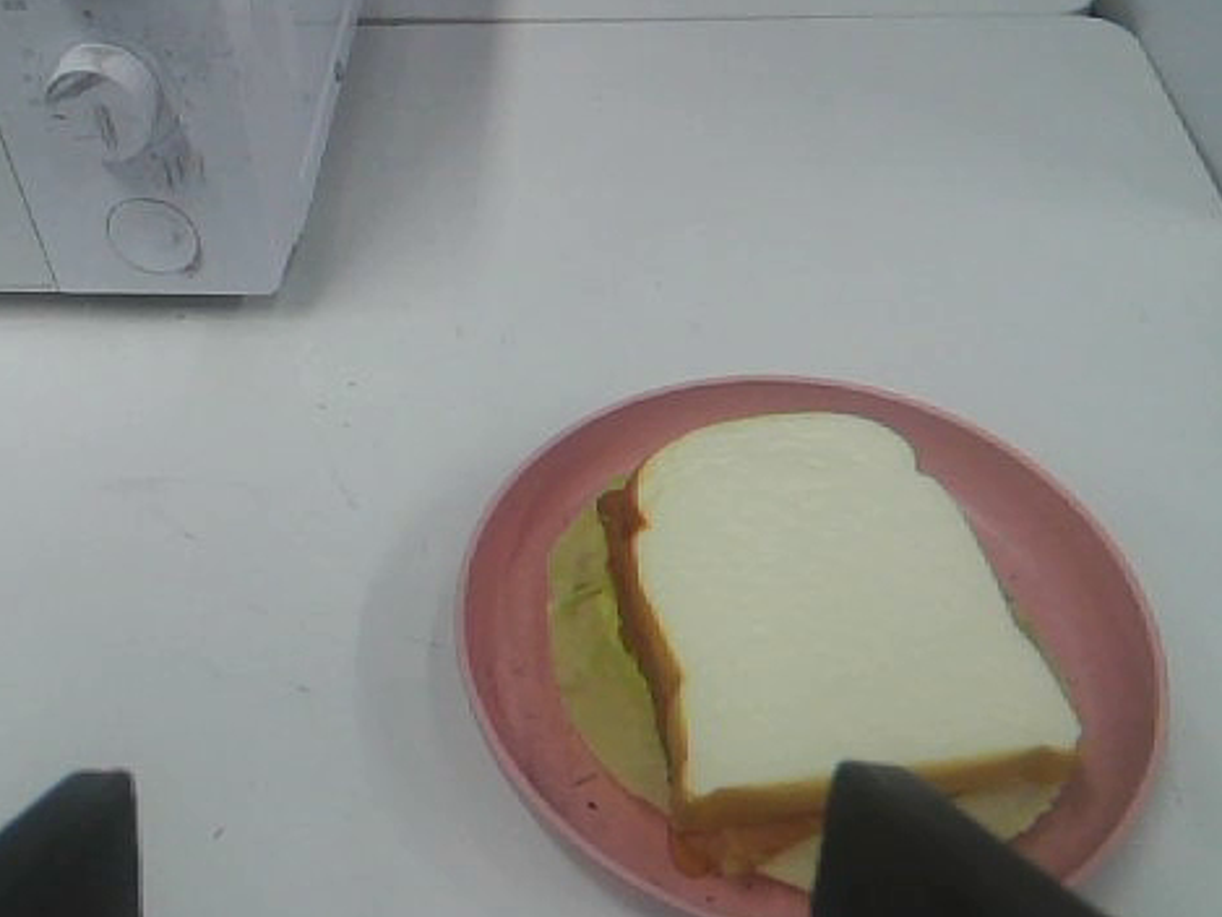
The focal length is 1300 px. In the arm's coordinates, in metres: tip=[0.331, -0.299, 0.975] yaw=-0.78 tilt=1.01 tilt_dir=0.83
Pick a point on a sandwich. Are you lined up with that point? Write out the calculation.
Sandwich: pixel (829, 603)
Spot straight below the gripper: below the picture
Error right in the picture ≈ 0.097 m
Error up in the picture ≈ 0.159 m
Picture right, in the arm's axes = (cos(yaw), sin(yaw)) = (cos(-0.78), sin(-0.78)) = (0.711, -0.703)
Picture up, in the arm's axes = (-sin(yaw), cos(yaw)) = (0.703, 0.711)
Move = error right × picture right + error up × picture up = 0.097 × (0.711, -0.703) + 0.159 × (0.703, 0.711) = (0.181, 0.045) m
New position = tip + move = (0.331, -0.299) + (0.181, 0.045) = (0.512, -0.254) m
Distance to move = √(0.181² + 0.045²) = 0.187 m
Lined up (within 0.02 m)? 0.187 ≥ 0.02, so no
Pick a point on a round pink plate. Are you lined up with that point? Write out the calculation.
Round pink plate: pixel (517, 561)
Spot straight below the gripper: below the picture
Error right in the picture ≈ 0.009 m
Error up in the picture ≈ 0.203 m
Picture right, in the arm's axes = (cos(yaw), sin(yaw)) = (cos(-0.78), sin(-0.78)) = (0.711, -0.703)
Picture up, in the arm's axes = (-sin(yaw), cos(yaw)) = (0.703, 0.711)
Move = error right × picture right + error up × picture up = 0.009 × (0.711, -0.703) + 0.203 × (0.703, 0.711) = (0.149, 0.138) m
New position = tip + move = (0.331, -0.299) + (0.149, 0.138) = (0.480, -0.161) m
Distance to move = √(0.149² + 0.138²) = 0.203 m
Lined up (within 0.02 m)? 0.203 ≥ 0.02, so no
